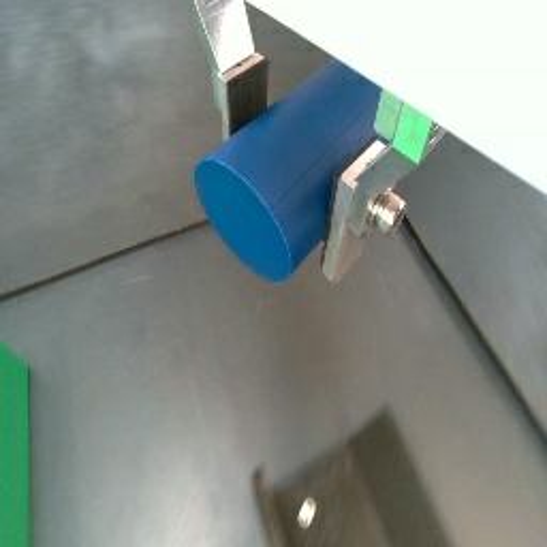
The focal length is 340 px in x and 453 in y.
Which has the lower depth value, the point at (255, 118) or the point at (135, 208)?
point at (255, 118)
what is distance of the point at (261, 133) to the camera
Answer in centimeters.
12.5
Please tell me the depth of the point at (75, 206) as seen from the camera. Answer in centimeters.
31.8
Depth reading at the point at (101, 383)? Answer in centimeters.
28.4
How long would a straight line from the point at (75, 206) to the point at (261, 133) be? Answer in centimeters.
26.5
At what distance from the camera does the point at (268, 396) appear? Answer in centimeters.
28.1
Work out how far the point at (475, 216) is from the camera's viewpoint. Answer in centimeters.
31.3
